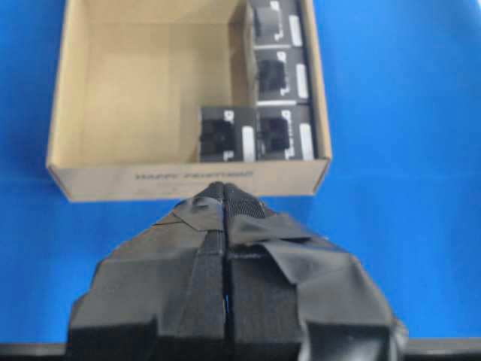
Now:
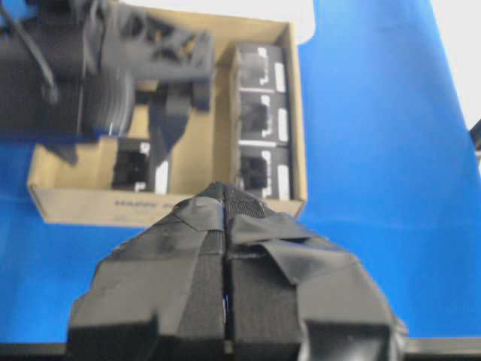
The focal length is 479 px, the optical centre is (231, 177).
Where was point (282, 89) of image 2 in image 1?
[299, 43]
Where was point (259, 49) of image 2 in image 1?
[271, 2]
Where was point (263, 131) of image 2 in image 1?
[281, 90]
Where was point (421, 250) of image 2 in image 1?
[456, 200]
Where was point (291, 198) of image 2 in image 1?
[316, 157]
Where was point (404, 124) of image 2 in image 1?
[431, 68]
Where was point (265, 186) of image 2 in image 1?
[288, 147]
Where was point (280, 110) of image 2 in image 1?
[298, 66]
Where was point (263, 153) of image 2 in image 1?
[283, 112]
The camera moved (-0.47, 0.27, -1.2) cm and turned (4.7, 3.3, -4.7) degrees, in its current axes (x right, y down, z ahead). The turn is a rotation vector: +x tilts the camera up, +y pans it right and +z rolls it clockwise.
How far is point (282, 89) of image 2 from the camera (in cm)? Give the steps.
In image 1: (299, 43)
Lens distortion: small
Corrected for the turn = (299, 43) rotated by (-4.7, -3.3, 4.7) degrees = (279, 90)
Disparity in x = 279 - 282 = -3 px, too small to triangulate
Depth by eye ≈ 47.1 cm
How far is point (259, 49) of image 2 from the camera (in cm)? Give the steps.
In image 1: (271, 2)
Lens distortion: small
Corrected for the turn = (271, 2) rotated by (-4.7, -3.3, 4.7) degrees = (255, 48)
Disparity in x = 255 - 259 = -4 px, too small to triangulate
Depth by eye ≈ 49.7 cm
